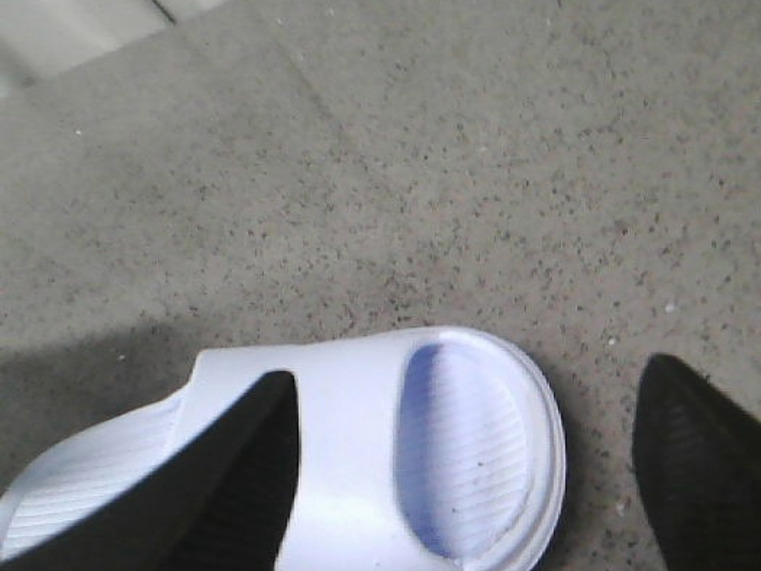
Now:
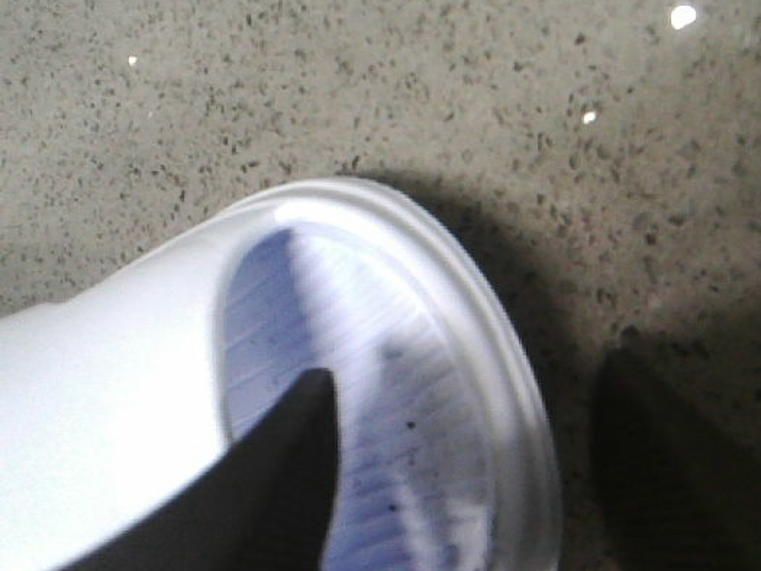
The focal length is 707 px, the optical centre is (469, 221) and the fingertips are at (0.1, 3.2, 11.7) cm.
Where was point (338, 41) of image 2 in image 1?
[482, 268]
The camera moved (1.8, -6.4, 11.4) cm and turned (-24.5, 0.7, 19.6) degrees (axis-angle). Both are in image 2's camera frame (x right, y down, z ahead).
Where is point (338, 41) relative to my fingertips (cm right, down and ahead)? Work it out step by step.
In image 1: (482, 268)
Lens distortion: small
Corrected for the turn = (482, 268) rotated by (24.5, -0.7, -19.6) degrees = (436, -46)
Parallax in x = 436 - 338 = 98 px
Pixels from centre = 436 - 469 = -33 px
Depth = (focal length * move right - pixels from centre * move ahead) / parallax = (707 * 1.8 - (-33) * 11.4) / 98 = (1272.6 - (-376.2)) / 98 = 1648.8 / 98 = 16.8 cm
Right of the camera = (x - centre x) * depth / focal length = (338 - 469) * 16.8 / 707 = -3.1 cm
Down from the camera = (y - centre y) * depth / focal length = (41 - 221) * 16.8 / 707 = -4.3 cm
Offset = (right, down, depth) - fingertips = (-3.1, -4.3, 16.8) - (0.1, 3.2, 11.7) = (-3.2, -7.5, 5.1) cm
Would the fingertips close on that exact spot? no
